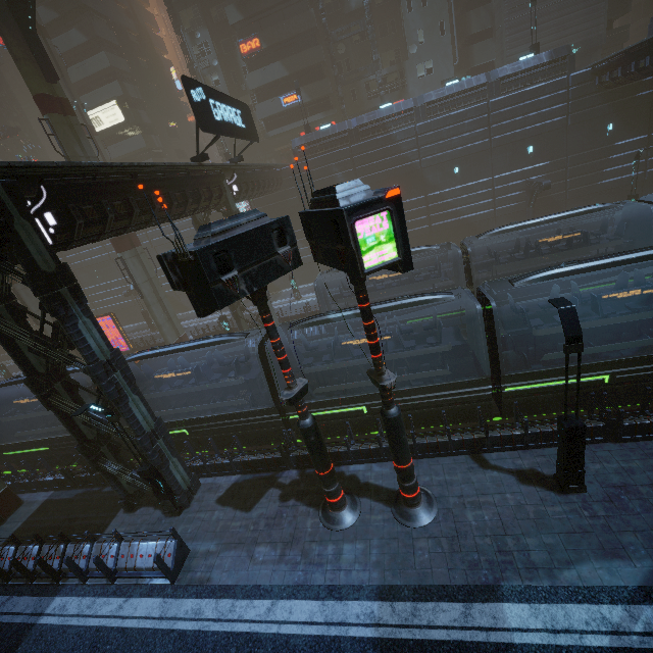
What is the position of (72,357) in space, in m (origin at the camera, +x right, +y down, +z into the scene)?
(-7.93, 0.97, 10.21)

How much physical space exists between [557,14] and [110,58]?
50.2 metres

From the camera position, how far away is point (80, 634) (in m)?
9.59

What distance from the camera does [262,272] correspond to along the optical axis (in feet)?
24.0

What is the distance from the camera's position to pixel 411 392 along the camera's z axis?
1234 centimetres

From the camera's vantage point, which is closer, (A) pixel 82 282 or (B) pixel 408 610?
(B) pixel 408 610

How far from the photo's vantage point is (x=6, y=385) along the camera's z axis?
16734 millimetres

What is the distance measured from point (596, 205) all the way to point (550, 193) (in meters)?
17.2

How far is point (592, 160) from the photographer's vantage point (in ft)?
93.1

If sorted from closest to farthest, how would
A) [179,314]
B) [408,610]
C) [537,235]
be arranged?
[408,610], [537,235], [179,314]

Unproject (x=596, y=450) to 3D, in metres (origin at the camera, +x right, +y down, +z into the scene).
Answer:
(8.51, 3.91, 10.30)

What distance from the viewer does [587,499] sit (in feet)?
29.9

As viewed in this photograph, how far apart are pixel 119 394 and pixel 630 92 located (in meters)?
40.2

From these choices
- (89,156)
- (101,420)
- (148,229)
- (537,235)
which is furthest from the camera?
(148,229)

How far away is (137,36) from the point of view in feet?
153

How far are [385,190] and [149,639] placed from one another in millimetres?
12858

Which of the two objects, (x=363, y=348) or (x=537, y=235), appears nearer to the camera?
(x=363, y=348)

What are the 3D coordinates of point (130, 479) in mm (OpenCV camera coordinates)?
(-7444, 5781, 12375)

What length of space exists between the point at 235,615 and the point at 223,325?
65.7 feet

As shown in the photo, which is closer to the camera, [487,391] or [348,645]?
[348,645]

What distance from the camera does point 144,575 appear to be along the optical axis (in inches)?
413

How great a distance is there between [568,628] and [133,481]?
1360 centimetres

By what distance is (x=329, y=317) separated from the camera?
12.6 metres
